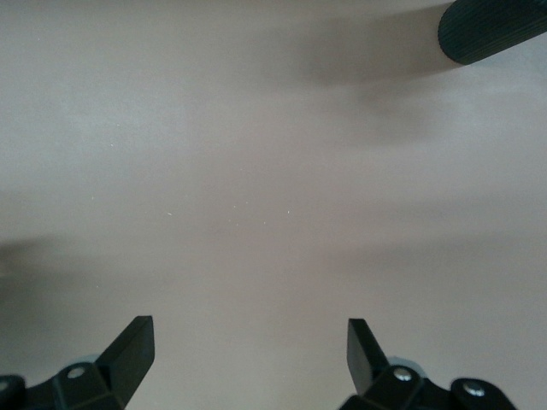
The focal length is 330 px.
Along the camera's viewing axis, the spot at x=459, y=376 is 61 cm out.
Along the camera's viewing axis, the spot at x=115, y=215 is 56 cm out.
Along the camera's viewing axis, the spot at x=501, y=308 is 58 cm out.
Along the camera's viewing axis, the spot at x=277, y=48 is 51 cm out.
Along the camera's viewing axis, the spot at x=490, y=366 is 60 cm out.
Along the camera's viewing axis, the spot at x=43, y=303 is 58 cm out.
